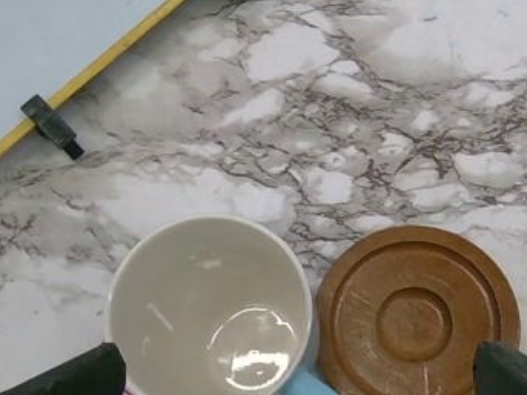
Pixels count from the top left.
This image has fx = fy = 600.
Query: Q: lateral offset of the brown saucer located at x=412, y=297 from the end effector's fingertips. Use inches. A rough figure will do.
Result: 2 right
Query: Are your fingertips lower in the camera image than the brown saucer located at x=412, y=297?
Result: yes
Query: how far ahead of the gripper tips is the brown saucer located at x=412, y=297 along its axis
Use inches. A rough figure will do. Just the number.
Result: 5
